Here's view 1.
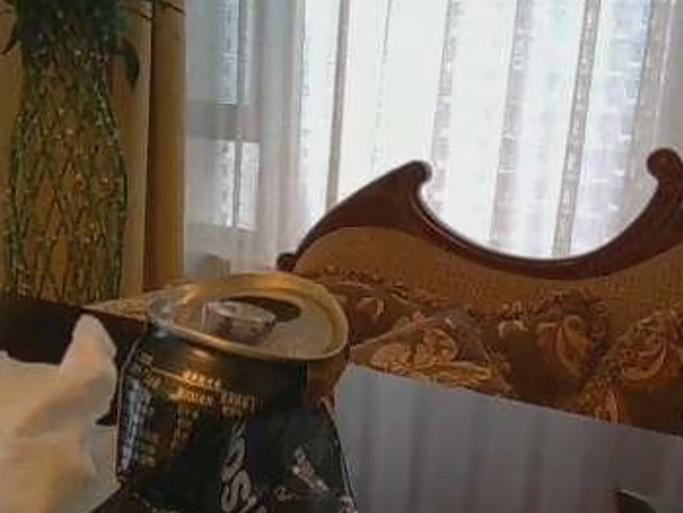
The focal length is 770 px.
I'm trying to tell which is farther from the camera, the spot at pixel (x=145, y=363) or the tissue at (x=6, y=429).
The tissue at (x=6, y=429)
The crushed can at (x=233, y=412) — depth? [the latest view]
0.19m
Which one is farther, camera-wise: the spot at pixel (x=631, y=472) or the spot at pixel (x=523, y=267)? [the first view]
The spot at pixel (x=523, y=267)
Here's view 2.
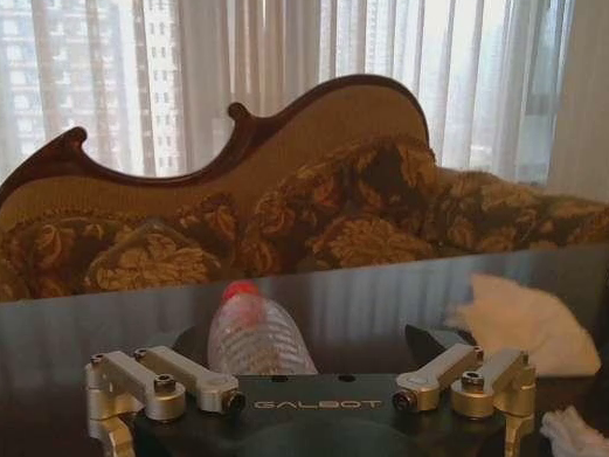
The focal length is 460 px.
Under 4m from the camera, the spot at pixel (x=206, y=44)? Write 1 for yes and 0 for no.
1
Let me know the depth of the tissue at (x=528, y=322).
0.35m
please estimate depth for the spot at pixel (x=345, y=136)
1.71m
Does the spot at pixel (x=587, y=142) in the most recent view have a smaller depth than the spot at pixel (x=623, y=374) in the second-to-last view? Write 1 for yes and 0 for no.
0
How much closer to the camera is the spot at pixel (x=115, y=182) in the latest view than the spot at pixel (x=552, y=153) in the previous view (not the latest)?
0.62m
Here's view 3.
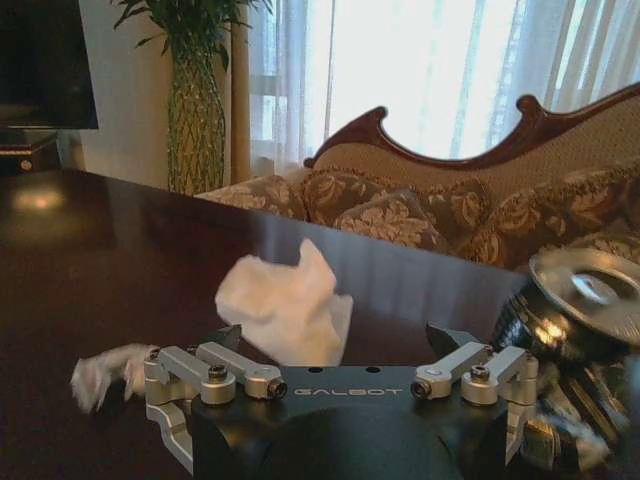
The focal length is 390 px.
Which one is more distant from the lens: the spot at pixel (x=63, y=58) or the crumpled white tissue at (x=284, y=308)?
The spot at pixel (x=63, y=58)
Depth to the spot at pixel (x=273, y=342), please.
0.25m
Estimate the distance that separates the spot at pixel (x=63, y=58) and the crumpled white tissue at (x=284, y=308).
2.26m
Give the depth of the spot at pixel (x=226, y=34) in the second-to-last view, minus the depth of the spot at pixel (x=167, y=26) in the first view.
-0.52m
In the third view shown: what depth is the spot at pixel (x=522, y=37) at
1.77m
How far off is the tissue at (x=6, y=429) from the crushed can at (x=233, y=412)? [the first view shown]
0.13m
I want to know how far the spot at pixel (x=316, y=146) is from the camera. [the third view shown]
2.43m
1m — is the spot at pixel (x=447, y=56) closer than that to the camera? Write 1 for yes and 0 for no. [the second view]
0
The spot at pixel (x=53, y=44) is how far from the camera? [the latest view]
1.86m
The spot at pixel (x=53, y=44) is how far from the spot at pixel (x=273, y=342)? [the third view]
2.28m
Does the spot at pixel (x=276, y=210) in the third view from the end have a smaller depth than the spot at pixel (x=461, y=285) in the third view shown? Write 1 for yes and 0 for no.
0
